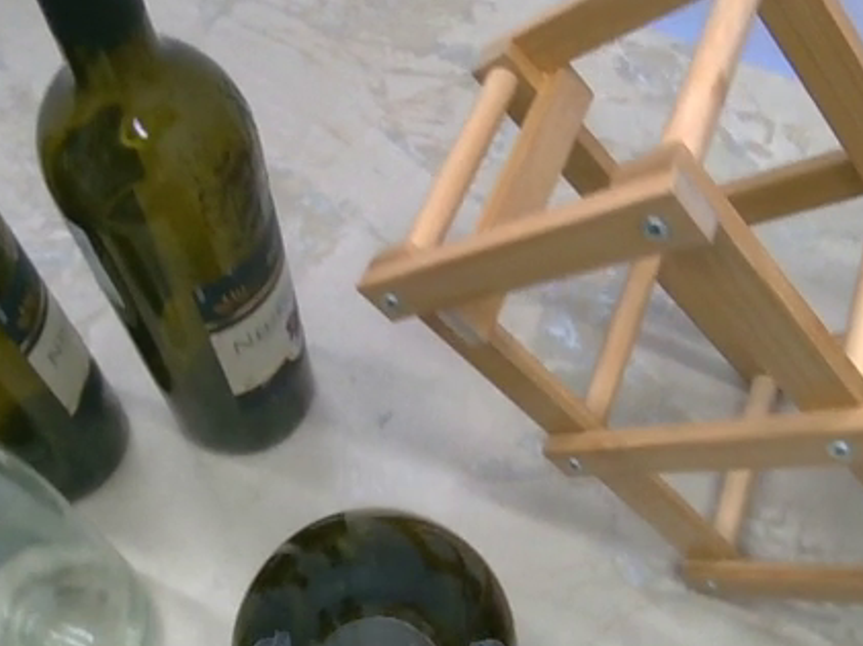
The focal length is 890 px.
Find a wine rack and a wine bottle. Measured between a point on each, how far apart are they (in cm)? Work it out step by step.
Wine rack: pixel (654, 218), depth ~ 22.1 cm
Wine bottle: pixel (148, 140), depth ~ 27.6 cm
Offset across the image ~ 14.6 cm
Depth offset = 27.6 - 22.1 = 5.5 cm
Total distance = sqrt(offset across the image**2 + depth offset**2) = sqrt(14.6**2 + 5.5**2) = 15.6 cm
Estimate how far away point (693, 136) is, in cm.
22.8
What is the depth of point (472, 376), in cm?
47.0
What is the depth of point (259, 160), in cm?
30.8
